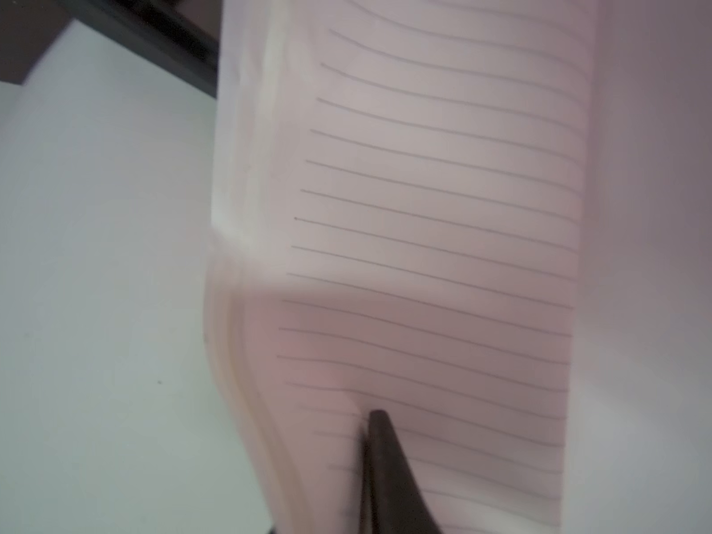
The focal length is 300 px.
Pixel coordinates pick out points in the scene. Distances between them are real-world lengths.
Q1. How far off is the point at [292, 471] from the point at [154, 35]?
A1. 14.9 centimetres

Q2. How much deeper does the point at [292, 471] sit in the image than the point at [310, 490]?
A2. 4.7 centimetres

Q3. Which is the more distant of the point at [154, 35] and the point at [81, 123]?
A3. the point at [81, 123]

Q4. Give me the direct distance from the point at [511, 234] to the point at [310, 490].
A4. 10.2 centimetres

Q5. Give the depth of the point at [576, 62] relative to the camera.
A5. 10.4 centimetres

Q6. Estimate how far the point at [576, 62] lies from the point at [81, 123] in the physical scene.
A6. 19.0 centimetres

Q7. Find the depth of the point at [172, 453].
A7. 16.9 centimetres

